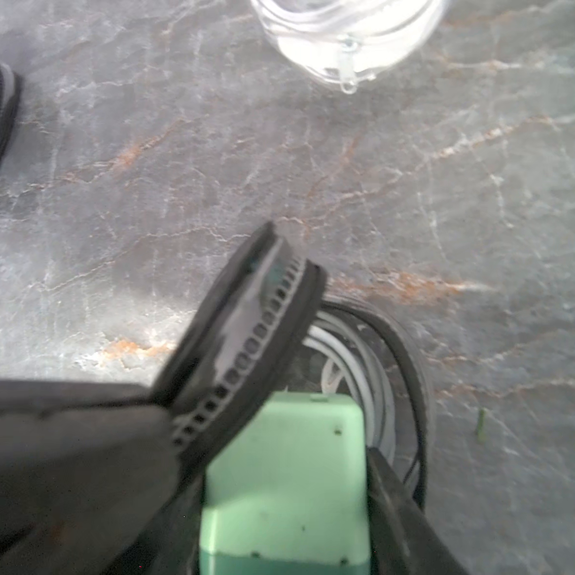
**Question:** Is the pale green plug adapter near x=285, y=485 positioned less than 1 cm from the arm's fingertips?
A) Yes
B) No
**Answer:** B

